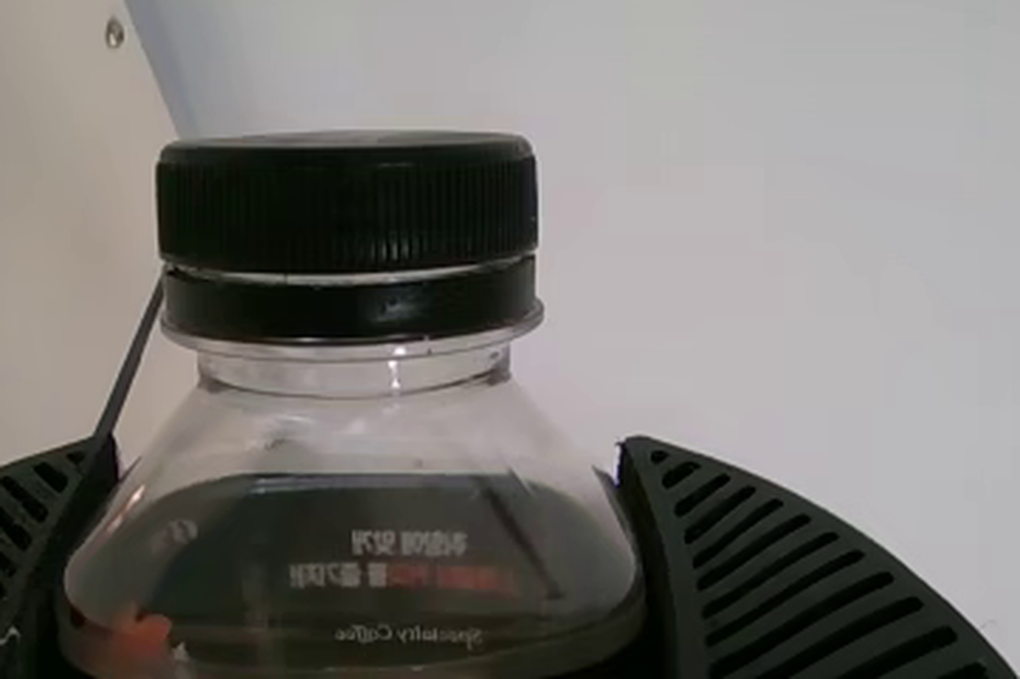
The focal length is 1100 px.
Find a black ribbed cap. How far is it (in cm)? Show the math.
Pixel: (345, 201)
Endpoints: (347, 133), (347, 339)
Apparent size = 339 - 133 = 206 px
True size ≈ 1.8 cm
Depth = focal length * true size / apparent size = 1100 * 1.8 / 206 = 9.6 cm
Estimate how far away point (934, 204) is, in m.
0.589
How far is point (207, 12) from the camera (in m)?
0.605
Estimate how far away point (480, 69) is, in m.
0.586
